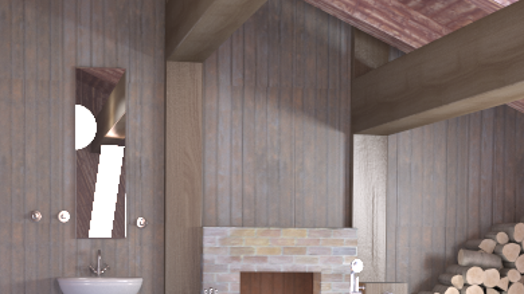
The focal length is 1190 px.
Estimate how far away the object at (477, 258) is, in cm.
857.2
